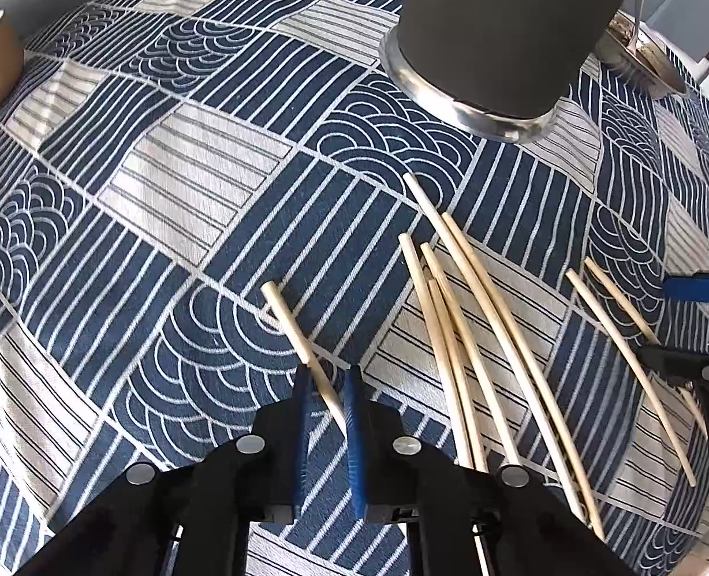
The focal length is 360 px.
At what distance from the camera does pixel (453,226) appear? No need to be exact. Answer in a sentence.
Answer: In camera coordinates, pixel (453,226) has a depth of 0.15 meters.
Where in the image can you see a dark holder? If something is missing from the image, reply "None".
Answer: (517,12)
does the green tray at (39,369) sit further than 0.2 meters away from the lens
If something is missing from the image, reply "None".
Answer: None
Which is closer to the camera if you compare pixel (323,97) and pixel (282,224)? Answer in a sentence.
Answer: Measured from the camera, the closer of pixel (323,97) and pixel (282,224) is pixel (282,224).
